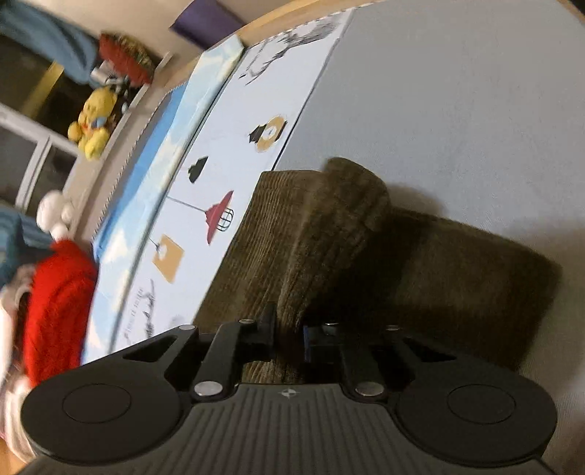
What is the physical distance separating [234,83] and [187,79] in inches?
21.54

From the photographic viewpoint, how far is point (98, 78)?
3.711 ft

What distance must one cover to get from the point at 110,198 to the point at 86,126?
0.454 m

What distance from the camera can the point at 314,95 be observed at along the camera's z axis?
0.320 metres

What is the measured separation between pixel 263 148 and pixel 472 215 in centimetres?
27.3

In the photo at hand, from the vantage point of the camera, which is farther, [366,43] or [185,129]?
[185,129]

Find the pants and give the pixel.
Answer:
[329,234]

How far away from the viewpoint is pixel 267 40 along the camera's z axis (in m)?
0.512

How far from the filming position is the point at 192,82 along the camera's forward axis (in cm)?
68.6

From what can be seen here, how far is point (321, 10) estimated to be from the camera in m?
0.375

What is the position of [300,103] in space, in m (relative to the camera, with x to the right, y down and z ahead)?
(0.015, -0.190, 0.334)

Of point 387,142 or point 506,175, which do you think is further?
point 387,142

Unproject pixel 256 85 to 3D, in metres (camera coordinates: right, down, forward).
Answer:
(-0.061, -0.296, 0.446)

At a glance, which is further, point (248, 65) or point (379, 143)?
point (248, 65)

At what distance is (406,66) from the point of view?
0.765 ft

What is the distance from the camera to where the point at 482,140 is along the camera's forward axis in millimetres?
162

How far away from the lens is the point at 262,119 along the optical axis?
1.257 ft

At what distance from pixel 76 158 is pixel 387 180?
2.243 metres
